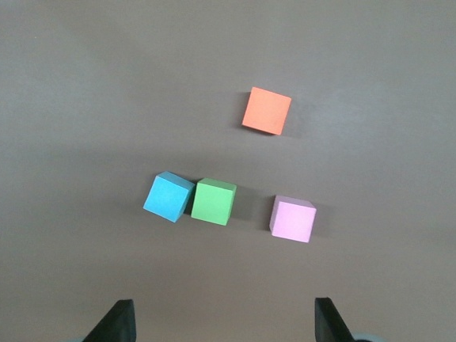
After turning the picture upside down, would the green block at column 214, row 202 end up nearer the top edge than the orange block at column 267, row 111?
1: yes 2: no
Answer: 1
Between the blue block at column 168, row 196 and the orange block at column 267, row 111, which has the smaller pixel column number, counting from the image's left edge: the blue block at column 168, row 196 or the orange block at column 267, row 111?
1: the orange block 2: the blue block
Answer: 2
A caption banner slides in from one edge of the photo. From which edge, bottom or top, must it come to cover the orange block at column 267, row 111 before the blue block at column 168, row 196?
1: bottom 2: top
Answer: 2
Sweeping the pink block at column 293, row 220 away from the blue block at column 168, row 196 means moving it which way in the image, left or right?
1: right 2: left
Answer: 1
